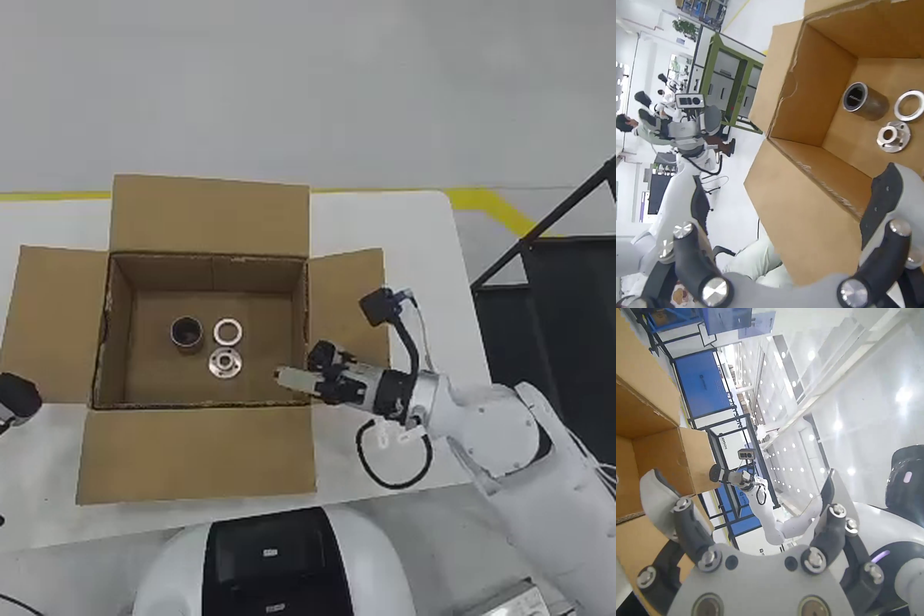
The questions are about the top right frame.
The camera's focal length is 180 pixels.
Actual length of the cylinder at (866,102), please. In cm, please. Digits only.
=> 8.6
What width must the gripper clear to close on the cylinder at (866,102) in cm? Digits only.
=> 4.9
